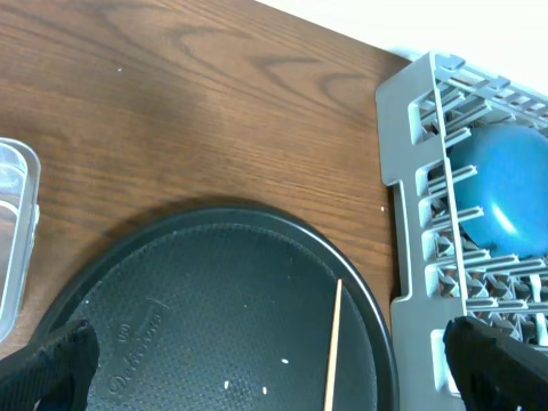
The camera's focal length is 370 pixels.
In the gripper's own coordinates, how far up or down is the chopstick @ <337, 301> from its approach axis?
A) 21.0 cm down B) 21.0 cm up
A
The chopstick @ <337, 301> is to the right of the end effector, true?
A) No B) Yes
B
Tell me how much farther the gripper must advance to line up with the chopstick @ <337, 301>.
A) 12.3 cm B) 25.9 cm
B
